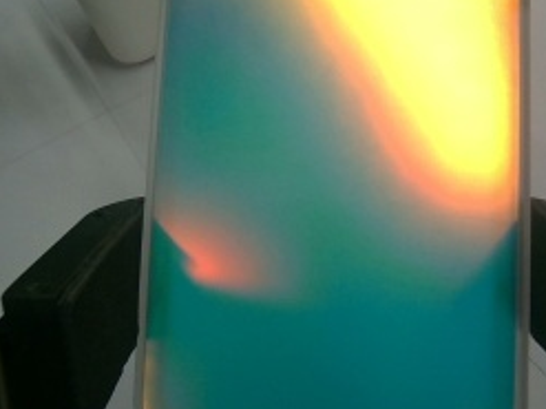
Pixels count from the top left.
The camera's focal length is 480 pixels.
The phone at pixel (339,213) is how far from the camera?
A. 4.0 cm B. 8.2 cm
B. 8.2 cm
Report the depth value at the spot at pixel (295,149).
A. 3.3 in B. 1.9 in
A. 3.3 in
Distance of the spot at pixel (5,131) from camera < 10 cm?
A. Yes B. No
B. No
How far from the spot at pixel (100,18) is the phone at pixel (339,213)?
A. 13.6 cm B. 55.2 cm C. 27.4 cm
C. 27.4 cm
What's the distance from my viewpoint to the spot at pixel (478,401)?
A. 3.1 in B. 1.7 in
A. 3.1 in
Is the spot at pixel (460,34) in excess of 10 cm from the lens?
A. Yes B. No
B. No
